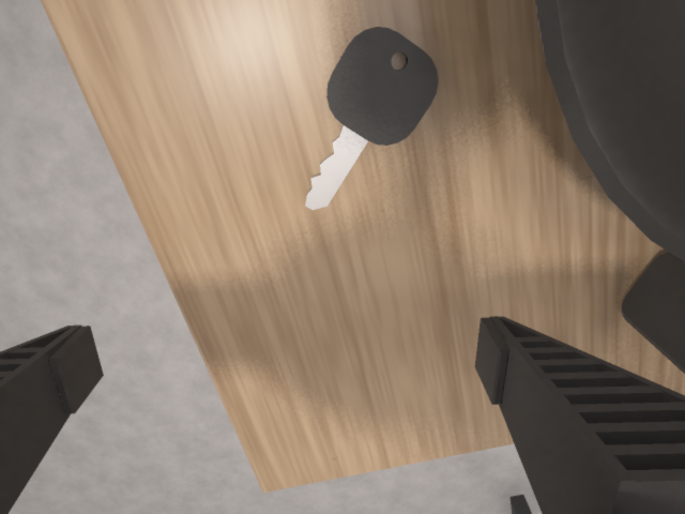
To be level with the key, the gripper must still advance 2.1 cm.
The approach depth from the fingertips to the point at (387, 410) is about 2.7 cm.
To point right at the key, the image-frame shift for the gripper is up.
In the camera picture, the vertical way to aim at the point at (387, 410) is down.
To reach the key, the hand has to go right.
